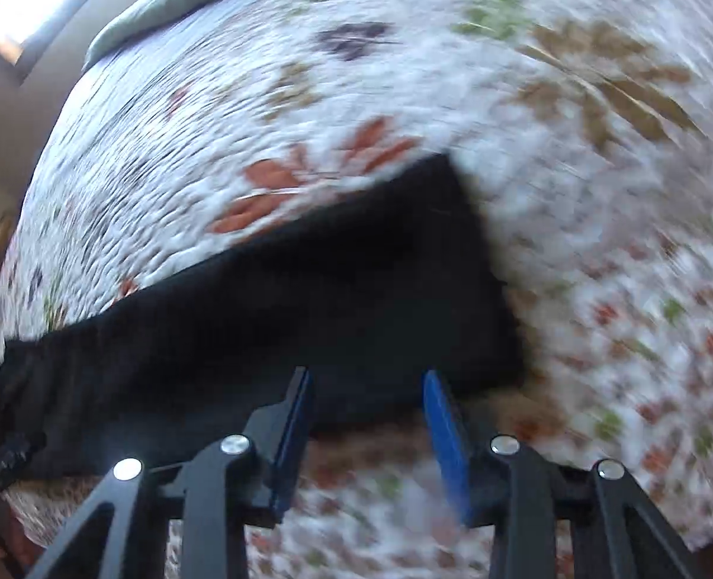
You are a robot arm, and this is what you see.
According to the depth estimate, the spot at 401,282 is 16.0 cm from the camera.
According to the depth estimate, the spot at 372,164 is 19.6 cm from the camera.
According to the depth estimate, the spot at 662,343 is 10.9 cm from the camera.
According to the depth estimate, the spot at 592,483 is 6.0 cm from the camera.
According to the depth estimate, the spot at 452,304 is 14.8 cm from the camera.
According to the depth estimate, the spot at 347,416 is 15.3 cm from the camera.
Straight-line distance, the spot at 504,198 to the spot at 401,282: 6.4 cm.
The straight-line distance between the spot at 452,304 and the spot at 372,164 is 9.6 cm.
